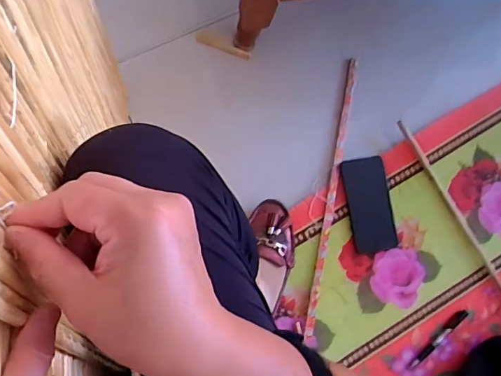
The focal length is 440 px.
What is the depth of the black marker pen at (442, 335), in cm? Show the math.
Edge pixels: (408, 368), (466, 309)
Physical size across the view ≈ 13.8 cm
Size in pixels = √((466 - 408)² + (368 - 309)²) = 83 px
Depth = focal length × physical size / size in pixels = 440 × 13.8 / 83 = 73.2 cm
